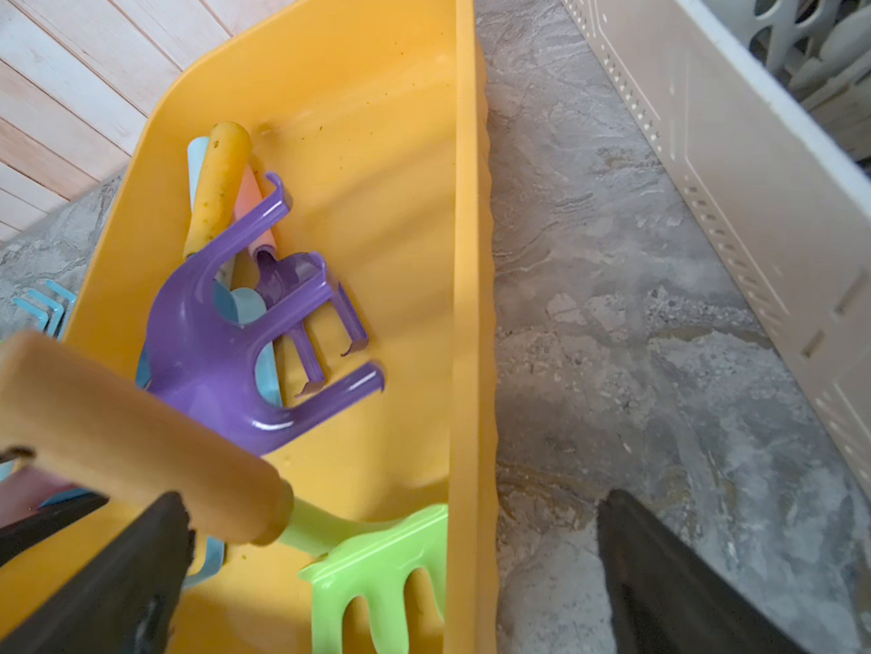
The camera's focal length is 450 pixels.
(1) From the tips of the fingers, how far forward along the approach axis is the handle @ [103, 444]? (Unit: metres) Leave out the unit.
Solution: 0.015
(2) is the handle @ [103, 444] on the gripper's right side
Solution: No.
